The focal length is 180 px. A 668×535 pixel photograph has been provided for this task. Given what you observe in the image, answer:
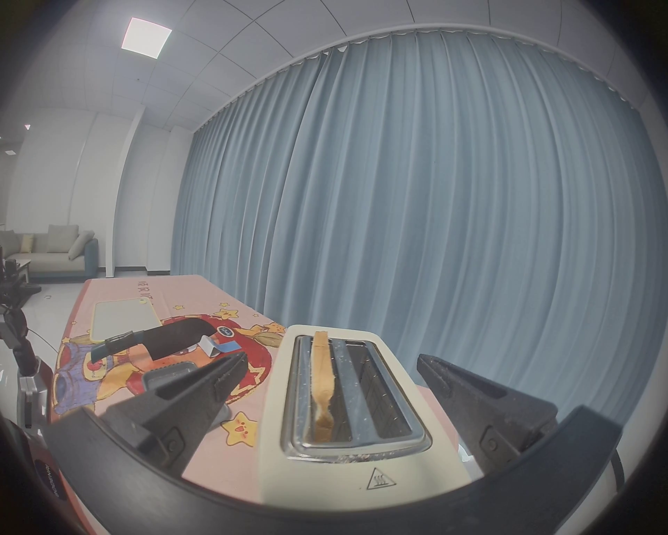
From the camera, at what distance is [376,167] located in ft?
2.81

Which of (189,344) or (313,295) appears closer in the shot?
(189,344)

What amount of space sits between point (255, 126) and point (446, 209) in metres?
1.80

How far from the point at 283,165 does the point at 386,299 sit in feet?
3.69

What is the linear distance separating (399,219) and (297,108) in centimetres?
124.1

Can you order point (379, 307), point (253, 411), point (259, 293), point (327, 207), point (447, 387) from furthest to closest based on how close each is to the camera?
point (259, 293), point (327, 207), point (379, 307), point (253, 411), point (447, 387)

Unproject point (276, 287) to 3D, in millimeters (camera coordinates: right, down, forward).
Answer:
(-397, 141, 1213)

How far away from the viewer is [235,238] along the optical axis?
1.51 meters

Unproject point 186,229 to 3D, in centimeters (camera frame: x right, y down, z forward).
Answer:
(-229.5, -58.8, 229.7)

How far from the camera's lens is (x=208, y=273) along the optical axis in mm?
1813

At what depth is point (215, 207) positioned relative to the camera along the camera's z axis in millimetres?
1739

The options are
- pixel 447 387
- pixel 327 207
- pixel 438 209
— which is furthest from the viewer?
pixel 327 207

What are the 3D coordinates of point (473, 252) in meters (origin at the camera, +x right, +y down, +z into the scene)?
(0.621, -0.064, 0.679)

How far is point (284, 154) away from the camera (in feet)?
3.83

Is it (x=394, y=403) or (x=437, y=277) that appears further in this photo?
(x=437, y=277)

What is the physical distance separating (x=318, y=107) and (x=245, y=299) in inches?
63.10

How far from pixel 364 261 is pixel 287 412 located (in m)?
0.84

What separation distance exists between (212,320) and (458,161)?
116.4 cm

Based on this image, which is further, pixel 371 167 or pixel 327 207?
pixel 327 207

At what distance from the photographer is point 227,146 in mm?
1683

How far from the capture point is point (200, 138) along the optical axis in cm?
227.5

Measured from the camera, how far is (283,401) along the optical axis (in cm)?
10.9

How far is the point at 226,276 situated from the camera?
1.59 m
